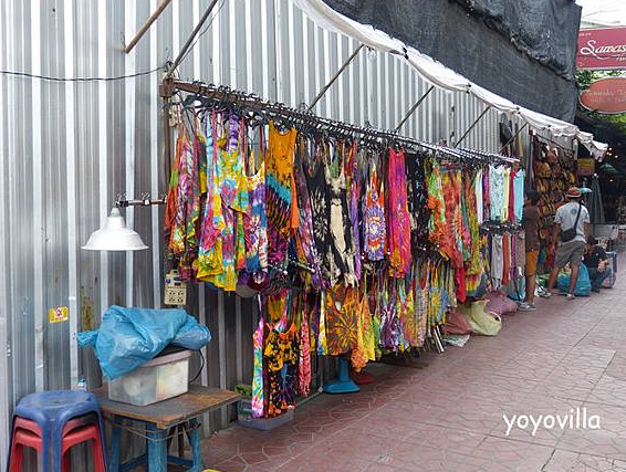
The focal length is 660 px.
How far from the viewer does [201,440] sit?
4.84 meters

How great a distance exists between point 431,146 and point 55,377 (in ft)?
14.2

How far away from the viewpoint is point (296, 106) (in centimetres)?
598

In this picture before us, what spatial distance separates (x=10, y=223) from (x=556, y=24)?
456 inches

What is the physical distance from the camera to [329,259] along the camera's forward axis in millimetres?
4999

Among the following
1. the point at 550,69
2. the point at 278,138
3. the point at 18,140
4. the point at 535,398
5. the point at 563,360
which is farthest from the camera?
the point at 550,69

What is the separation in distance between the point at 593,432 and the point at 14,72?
461 centimetres

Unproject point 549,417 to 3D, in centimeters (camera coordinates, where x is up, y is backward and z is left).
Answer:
(-146, -526, -189)

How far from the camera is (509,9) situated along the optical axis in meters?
10.2

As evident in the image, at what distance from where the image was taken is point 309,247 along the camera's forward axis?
4762 mm

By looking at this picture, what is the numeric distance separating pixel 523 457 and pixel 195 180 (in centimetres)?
288

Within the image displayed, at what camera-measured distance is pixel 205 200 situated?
418cm

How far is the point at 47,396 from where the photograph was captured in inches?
143

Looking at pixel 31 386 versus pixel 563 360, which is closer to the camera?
pixel 31 386

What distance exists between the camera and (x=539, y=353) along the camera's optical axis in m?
7.49

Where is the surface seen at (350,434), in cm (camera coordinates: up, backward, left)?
(-149, -493, -28)

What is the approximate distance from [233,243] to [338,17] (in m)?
1.54

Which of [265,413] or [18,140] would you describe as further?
[265,413]

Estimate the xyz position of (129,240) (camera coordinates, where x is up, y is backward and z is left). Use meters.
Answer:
(-0.03, -3.76, 1.04)

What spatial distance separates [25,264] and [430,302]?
14.2ft

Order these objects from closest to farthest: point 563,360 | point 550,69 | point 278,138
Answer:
point 278,138 → point 563,360 → point 550,69

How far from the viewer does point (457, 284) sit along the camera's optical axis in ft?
25.1

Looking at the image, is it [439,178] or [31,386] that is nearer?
[31,386]
